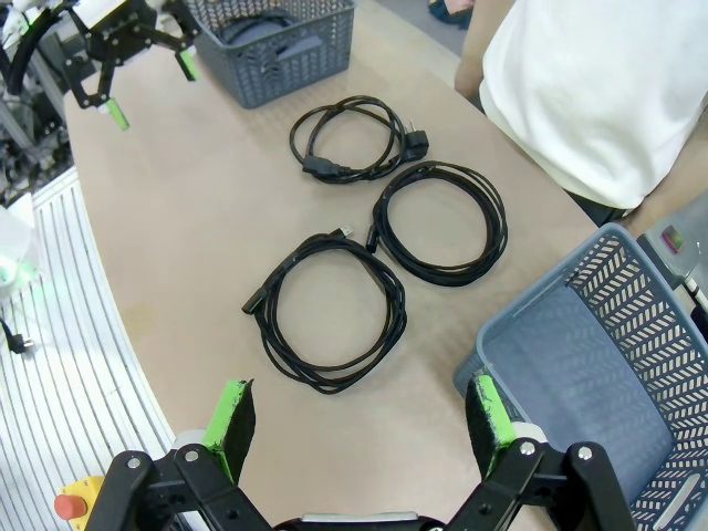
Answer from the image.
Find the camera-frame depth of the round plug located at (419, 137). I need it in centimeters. About 51.4 cm from the camera.
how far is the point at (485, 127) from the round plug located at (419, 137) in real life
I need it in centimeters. It's about 13.5 cm.
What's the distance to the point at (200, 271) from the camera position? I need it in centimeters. The depth is 46.2 cm.
